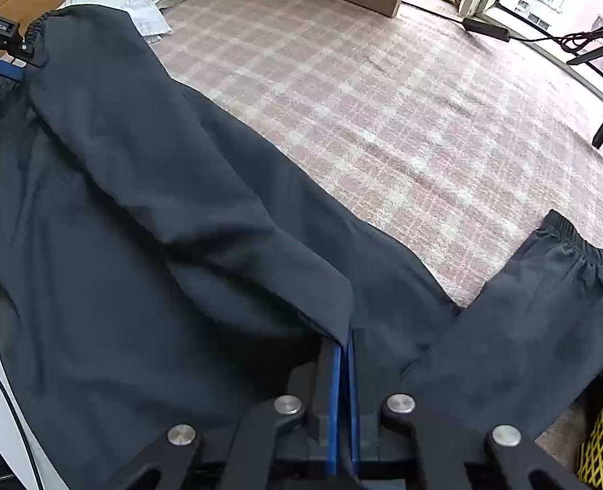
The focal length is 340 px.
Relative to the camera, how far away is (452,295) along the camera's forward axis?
9.27 inches

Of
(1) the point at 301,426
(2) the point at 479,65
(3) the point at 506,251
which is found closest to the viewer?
(1) the point at 301,426

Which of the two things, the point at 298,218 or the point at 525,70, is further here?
the point at 525,70

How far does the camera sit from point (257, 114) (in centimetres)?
30.3

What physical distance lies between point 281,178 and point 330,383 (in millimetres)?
148

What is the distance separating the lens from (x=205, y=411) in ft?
0.51

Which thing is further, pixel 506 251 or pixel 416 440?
pixel 506 251

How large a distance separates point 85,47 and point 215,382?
237 mm

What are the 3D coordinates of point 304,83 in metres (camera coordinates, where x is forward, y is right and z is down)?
(0.322, -0.001, -0.164)

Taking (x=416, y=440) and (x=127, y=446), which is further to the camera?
(x=127, y=446)

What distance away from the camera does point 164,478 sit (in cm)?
5.3

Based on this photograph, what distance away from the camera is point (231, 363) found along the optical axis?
0.17 metres

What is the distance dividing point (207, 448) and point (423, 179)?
10.46 inches

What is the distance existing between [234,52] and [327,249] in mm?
280

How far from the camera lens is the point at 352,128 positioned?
11.71 inches

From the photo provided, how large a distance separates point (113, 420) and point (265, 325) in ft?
0.35

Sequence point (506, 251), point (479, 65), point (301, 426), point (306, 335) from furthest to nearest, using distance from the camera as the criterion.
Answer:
point (479, 65) → point (506, 251) → point (306, 335) → point (301, 426)

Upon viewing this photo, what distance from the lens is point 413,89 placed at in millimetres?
325

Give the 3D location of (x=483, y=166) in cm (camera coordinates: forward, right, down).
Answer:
(28.7, 17.1, -7.6)

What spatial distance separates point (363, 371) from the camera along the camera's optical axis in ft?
0.30

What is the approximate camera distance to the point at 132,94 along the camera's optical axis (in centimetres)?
17.2

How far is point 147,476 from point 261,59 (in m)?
0.38

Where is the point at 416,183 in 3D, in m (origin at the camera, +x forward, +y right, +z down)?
(0.275, 0.097, -0.052)
